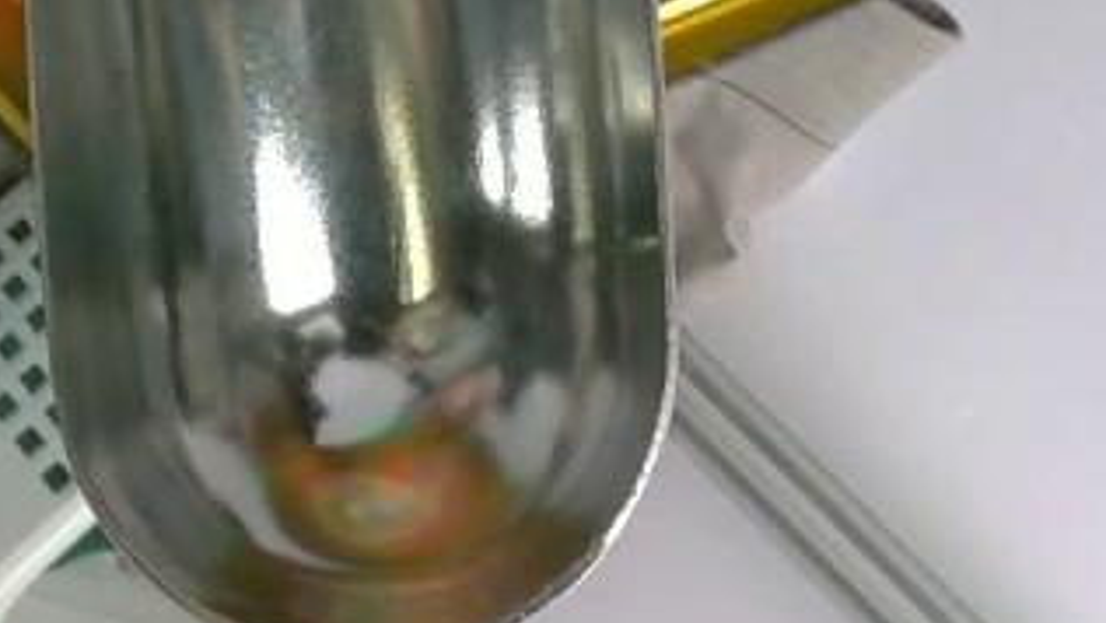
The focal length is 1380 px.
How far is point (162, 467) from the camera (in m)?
0.12
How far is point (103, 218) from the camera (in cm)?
11.6
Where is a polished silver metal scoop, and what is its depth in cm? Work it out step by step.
Position in the image: (348, 57)
Opposite edges: (39, 145), (654, 114)
Size in pixels = √((654 − 39)² + (145 − 114)²) = 616 px
Actual size ≈ 5.2 cm
Distance from the camera = focal length × actual size / size in pixels = 1380 × 5.2 / 616 = 11.6 cm
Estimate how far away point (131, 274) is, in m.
0.12
